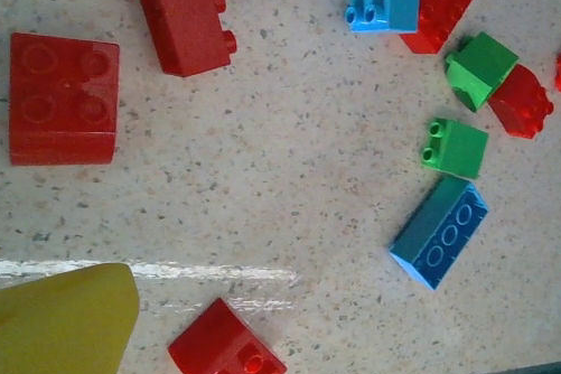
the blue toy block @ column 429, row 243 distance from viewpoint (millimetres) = 256
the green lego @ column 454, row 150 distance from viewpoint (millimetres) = 267
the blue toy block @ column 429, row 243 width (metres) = 0.04
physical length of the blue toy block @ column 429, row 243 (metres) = 0.07
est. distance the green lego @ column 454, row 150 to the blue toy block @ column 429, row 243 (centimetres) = 6
